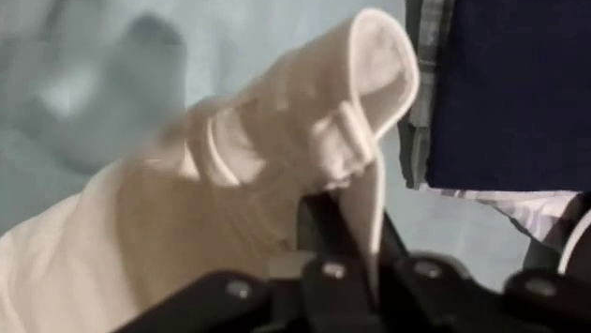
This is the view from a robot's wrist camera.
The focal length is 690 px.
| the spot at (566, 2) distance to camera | 333 millimeters |
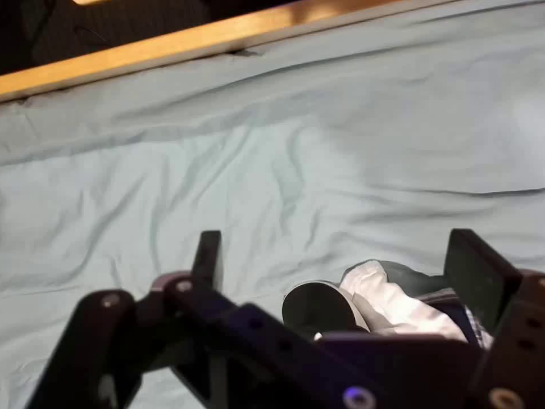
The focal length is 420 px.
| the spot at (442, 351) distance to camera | 94 millimeters |
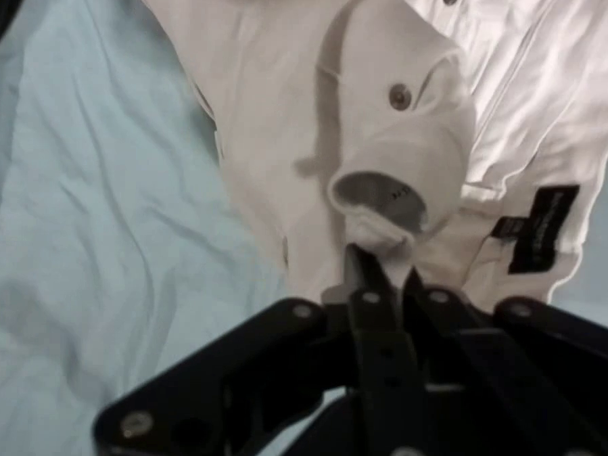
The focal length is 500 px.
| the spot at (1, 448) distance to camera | 727 millimeters |
